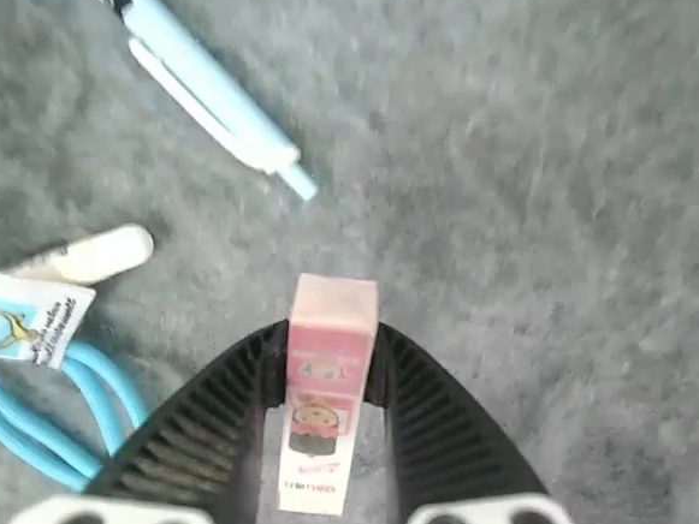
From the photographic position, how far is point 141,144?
155 mm

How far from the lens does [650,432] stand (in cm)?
17.7

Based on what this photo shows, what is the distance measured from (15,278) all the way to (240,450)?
3.93 inches

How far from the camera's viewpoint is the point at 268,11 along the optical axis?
0.481 ft

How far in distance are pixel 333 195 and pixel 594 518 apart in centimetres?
14.1

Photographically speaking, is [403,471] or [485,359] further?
[485,359]

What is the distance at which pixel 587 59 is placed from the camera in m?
0.150

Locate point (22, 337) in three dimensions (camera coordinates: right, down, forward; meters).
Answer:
(-0.092, 0.021, 0.155)

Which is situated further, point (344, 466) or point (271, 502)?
point (271, 502)

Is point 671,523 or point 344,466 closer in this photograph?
point 344,466

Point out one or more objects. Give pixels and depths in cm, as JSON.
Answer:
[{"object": "eraser", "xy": [332, 309], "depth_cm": 11.3}]

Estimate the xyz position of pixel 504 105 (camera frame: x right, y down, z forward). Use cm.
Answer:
(4.4, -4.5, 15.3)

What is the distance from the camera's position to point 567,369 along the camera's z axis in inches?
6.79

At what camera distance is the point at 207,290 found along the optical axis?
16.6 cm

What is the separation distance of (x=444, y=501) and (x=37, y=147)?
143 millimetres

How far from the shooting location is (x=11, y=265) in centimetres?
16.3

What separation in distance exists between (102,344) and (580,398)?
0.152m

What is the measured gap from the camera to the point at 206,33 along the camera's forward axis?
148mm
